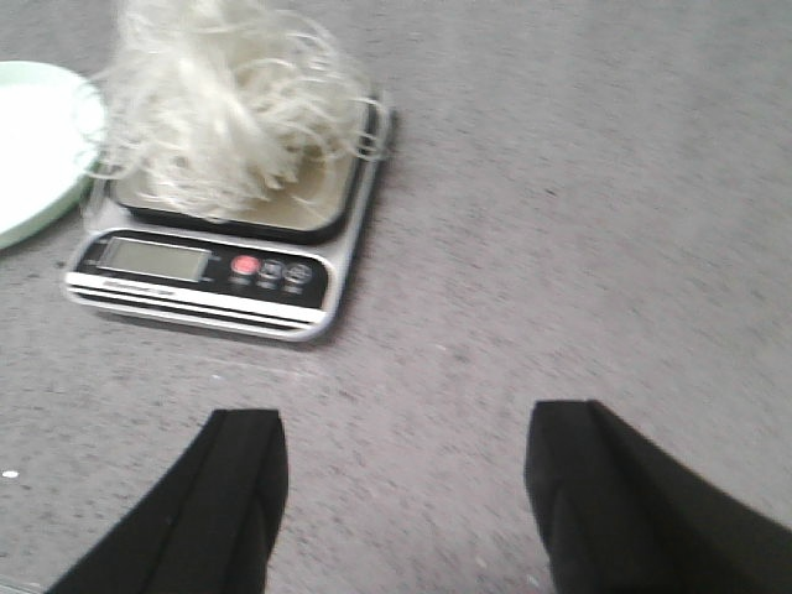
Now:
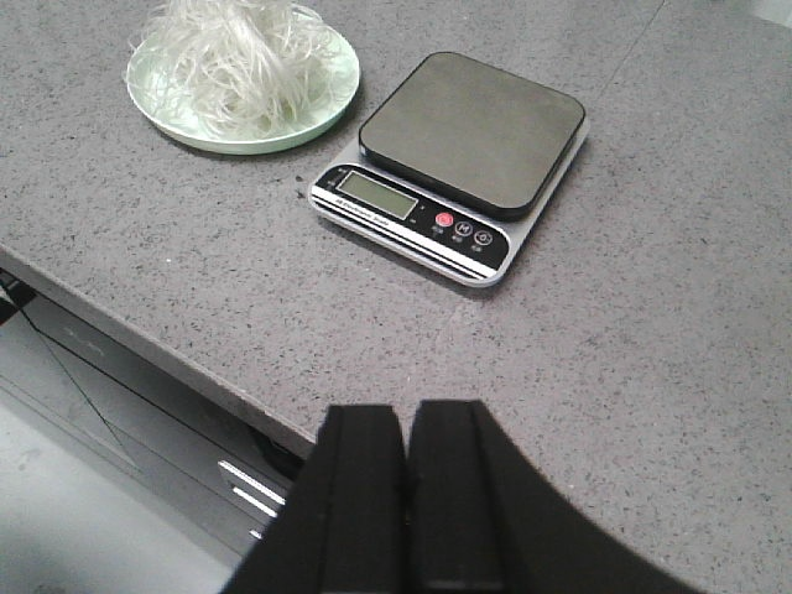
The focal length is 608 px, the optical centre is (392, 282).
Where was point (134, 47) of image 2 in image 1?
out of view
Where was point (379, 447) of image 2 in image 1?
on the gripper
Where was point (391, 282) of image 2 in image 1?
[204, 363]
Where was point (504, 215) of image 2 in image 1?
[316, 238]
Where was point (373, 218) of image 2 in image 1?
[154, 291]
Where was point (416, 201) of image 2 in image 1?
[206, 251]
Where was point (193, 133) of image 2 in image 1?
out of view
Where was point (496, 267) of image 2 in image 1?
[322, 307]
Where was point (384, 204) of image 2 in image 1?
[166, 269]
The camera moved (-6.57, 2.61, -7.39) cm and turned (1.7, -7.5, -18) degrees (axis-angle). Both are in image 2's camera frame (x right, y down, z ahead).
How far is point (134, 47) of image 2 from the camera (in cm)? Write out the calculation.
Match in image 1: out of view, so can't triangulate
Estimated depth ≈ 53.6 cm
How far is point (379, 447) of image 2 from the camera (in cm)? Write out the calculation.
Match in image 1: it moves with the camera, so can't triangulate
Estimated depth ≈ 9.7 cm
